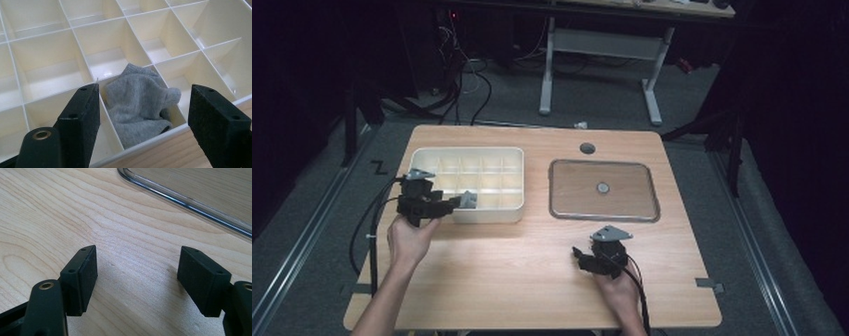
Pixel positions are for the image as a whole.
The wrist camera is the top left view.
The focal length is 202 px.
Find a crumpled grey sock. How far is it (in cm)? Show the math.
Pixel: (138, 104)
Edge pixels: (109, 115), (167, 88)
Span in pixels = √((167 − 109)² + (115 − 88)²) = 64 px
Real span ≈ 5.2 cm
Distance from the camera = focal length × real span / span in pixels = 202 × 5.2 / 64 = 16.4 cm
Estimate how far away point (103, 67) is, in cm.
23.2
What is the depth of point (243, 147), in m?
0.071
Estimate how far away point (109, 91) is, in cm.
17.6
